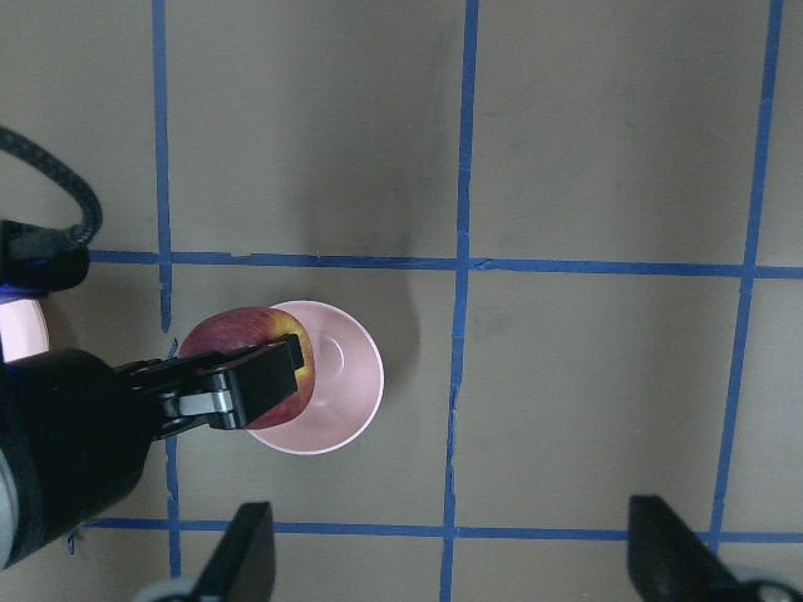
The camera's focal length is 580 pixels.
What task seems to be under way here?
A robot arm seems to be placing a red and yellow fruit on a pink dish or picking it up from there.
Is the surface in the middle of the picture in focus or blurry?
Mostly in focus
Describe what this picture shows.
A black robot gripper is at a red and yellow fruit over a round pink dish, on a grey surface marked with a grid of blue lines, with part of another pink dish at the left edge.
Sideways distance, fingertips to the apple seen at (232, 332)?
4 inches left
